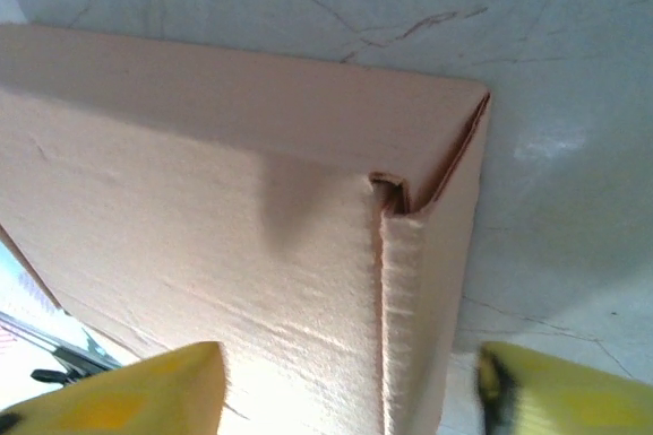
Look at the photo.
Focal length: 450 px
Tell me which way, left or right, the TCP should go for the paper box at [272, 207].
Left.

